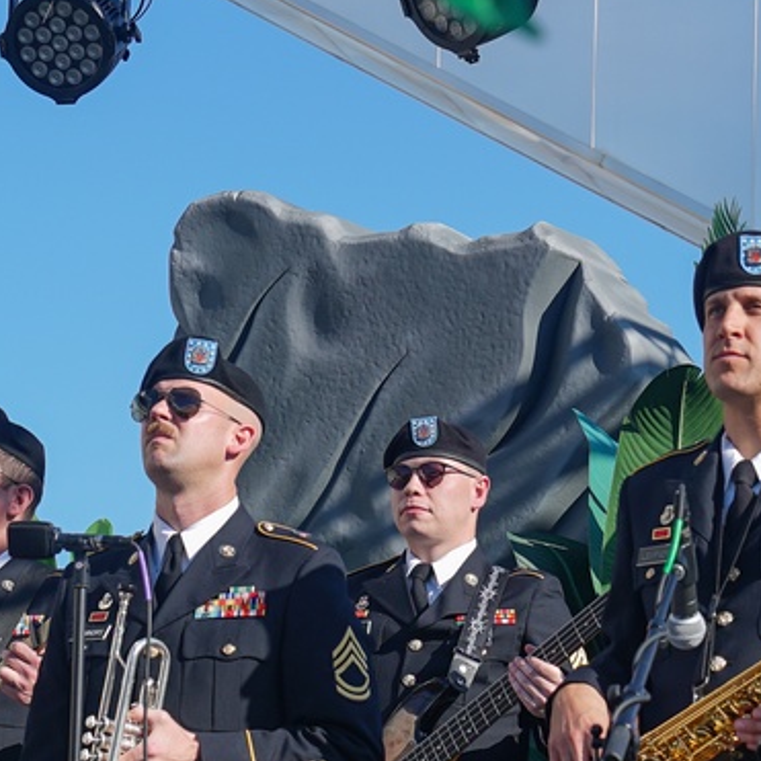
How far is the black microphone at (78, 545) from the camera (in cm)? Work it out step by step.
Opposite edges: (6, 533), (131, 545)
Actual size parallel to the image plane: about 27.5 cm
Apparent size = sqrt((131 - 6)^2 + (545 - 533)^2) = 126 px
Focal length: about 2450 px
Depth = focal length * actual size / apparent size = 2450 * 27.5 / 126 = 534.7 cm
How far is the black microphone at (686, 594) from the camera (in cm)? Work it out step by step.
Opposite edges: (686, 487), (680, 650)
Actual size parallel to the image plane: about 31.9 cm
Apparent size = sqrt((686 - 680)^2 + (650 - 487)^2) = 163 px
Depth = focal length * actual size / apparent size = 2450 * 31.9 / 163 = 479.5 cm
